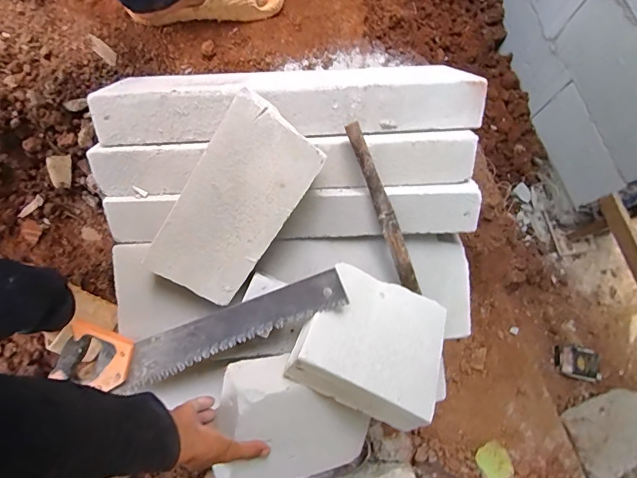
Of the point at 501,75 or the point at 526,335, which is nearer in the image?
the point at 526,335

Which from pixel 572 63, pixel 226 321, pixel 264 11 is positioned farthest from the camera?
pixel 572 63

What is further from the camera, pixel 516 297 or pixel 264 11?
pixel 516 297

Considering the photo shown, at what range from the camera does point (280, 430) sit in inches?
24.81

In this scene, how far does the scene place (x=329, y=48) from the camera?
2.655 ft

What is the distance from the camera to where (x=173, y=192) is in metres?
0.65

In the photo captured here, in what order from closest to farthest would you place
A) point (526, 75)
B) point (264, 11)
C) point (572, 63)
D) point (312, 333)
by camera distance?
point (312, 333) < point (264, 11) < point (572, 63) < point (526, 75)

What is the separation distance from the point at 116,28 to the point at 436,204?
2.241 feet

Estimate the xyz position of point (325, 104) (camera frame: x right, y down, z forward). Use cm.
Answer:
(1.1, -20.5, 61.9)

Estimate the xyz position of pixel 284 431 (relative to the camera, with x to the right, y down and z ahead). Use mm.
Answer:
(-53, 299, 632)

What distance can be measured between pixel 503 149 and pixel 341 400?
35.61 inches

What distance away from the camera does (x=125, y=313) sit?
0.65m

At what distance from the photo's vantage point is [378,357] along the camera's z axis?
55.9cm

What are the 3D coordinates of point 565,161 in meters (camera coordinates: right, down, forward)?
(0.680, -0.212, 1.119)

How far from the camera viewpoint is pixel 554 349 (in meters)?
1.06

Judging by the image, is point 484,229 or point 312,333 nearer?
point 312,333

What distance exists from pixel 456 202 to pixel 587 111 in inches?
24.71

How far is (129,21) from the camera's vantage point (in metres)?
0.78

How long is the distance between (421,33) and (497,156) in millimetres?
402

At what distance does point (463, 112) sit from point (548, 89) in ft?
2.09

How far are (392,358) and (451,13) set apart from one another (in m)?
0.96

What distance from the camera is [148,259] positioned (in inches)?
23.08

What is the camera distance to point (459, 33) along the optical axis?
1.09m
